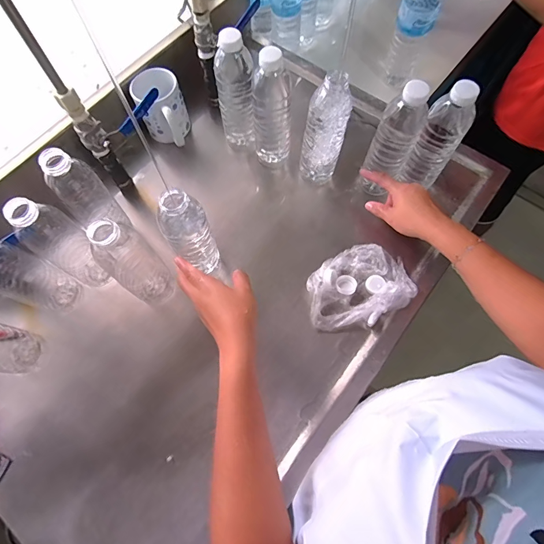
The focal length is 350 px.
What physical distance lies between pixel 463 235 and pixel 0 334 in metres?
0.706

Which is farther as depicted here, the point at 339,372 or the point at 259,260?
the point at 259,260

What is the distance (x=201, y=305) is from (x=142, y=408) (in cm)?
19.3

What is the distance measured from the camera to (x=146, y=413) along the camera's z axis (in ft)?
1.646

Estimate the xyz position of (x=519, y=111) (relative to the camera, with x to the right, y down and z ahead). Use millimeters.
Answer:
(548, -357, 785)

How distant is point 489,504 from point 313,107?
0.463 metres

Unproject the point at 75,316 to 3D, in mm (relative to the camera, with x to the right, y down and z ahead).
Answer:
(-304, 68, 544)

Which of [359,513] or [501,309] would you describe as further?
[501,309]

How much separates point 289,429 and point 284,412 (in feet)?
0.074

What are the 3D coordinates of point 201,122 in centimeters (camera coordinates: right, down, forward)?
(-14.8, -31.6, 73.6)

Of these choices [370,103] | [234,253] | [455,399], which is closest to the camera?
[455,399]

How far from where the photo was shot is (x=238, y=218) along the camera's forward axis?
629 millimetres

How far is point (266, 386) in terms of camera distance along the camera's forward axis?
52.2 cm

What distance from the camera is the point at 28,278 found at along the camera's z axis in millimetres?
568

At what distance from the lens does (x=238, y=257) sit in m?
0.591

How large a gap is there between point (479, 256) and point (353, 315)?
187 mm

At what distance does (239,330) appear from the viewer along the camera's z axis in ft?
1.335

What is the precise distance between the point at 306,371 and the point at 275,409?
0.233ft

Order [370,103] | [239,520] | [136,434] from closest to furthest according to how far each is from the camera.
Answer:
[239,520], [136,434], [370,103]

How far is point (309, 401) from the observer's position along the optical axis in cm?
51.8

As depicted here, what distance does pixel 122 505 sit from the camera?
0.463 meters

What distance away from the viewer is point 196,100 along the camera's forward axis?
70.9 cm
